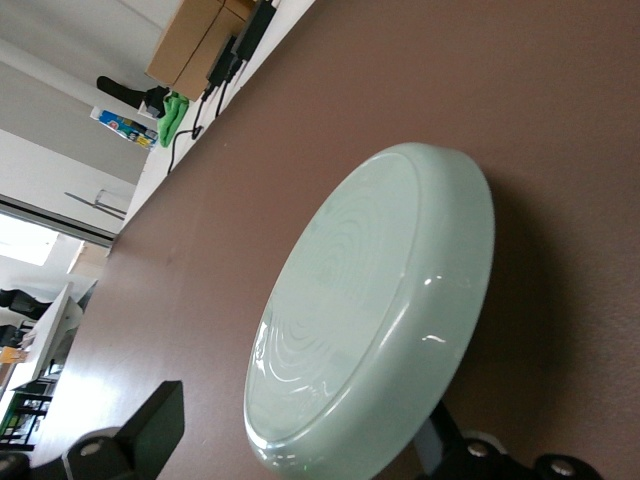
What planar nudge makes the fingers point straight at the green plate at [370, 320]?
A) left by 2.7 centimeters, down by 3.9 centimeters B) right by 2.7 centimeters, down by 3.9 centimeters C) left by 2.7 centimeters, up by 3.9 centimeters D) right by 2.7 centimeters, up by 3.9 centimeters
D
In this picture, how far from the camera is the green plate at [370, 320]?
A) 22.9 centimeters B) 39.6 centimeters C) 13.2 centimeters D) 7.6 centimeters
C
